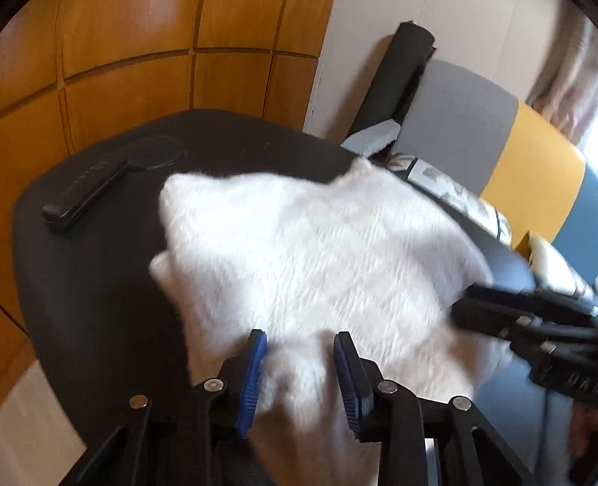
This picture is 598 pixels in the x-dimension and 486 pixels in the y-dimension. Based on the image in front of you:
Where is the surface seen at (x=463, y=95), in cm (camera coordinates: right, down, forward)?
(61.3, -58.0, 68.5)

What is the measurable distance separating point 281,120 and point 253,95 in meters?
0.283

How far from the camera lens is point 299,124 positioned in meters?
1.302

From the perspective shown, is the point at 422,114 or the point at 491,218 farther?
the point at 422,114

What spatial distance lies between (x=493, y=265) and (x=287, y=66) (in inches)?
42.85

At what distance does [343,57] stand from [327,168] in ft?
3.463

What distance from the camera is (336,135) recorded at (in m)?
1.311

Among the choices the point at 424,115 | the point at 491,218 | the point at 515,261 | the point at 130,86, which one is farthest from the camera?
the point at 424,115

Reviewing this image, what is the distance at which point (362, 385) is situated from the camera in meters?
0.078

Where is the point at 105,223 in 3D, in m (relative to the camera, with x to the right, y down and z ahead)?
(-0.241, -0.031, 0.248)

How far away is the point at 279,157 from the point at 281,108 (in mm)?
832

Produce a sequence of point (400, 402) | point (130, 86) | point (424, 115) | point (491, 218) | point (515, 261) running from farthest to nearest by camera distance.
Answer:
point (424, 115), point (491, 218), point (130, 86), point (515, 261), point (400, 402)

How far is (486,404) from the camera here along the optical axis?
0.162 m

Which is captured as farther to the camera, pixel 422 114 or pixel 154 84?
pixel 422 114

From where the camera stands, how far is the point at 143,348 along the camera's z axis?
163mm

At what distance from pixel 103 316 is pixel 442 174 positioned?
935 millimetres

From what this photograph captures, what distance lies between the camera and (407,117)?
836 mm

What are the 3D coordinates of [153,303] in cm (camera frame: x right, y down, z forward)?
(-12.9, 5.0, 19.2)

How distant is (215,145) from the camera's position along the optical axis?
0.425 meters

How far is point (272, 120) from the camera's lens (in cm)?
108.0

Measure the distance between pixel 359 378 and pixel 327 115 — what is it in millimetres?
1422

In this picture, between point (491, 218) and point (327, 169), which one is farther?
point (491, 218)

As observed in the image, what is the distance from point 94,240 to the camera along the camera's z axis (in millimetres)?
228
